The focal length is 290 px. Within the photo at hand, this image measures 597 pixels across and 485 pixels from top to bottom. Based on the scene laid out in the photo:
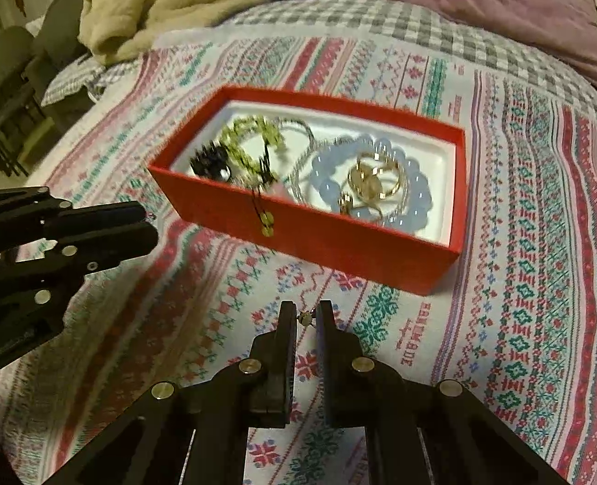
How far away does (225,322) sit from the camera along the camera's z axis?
0.16 m

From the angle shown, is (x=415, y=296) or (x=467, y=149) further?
(x=467, y=149)

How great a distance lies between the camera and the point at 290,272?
0.17 metres

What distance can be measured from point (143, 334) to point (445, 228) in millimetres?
188

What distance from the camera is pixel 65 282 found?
0.297 feet

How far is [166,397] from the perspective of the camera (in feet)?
0.21

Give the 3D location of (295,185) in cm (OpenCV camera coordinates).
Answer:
(-0.2, -3.1, 15.4)

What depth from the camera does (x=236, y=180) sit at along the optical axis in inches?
6.39

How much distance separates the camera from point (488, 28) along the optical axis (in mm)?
326

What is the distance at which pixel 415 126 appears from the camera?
0.527 ft

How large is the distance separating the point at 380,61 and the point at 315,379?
0.973 ft

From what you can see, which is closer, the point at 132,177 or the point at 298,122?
the point at 298,122

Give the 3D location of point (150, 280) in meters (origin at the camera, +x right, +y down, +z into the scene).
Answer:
(-0.102, 0.026, 0.177)

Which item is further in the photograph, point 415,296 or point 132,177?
point 132,177

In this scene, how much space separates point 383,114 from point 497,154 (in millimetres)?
119

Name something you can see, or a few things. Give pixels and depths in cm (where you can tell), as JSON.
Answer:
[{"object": "red box", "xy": [316, 244], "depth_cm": 14.9}, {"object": "pale blue bead bracelet", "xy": [330, 189]}, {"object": "bedspread", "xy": [548, 295], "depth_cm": 13.3}, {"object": "small gold earring", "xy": [304, 318], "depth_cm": 15.1}]

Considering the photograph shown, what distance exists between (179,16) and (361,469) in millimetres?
715

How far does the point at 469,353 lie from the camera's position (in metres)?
0.13
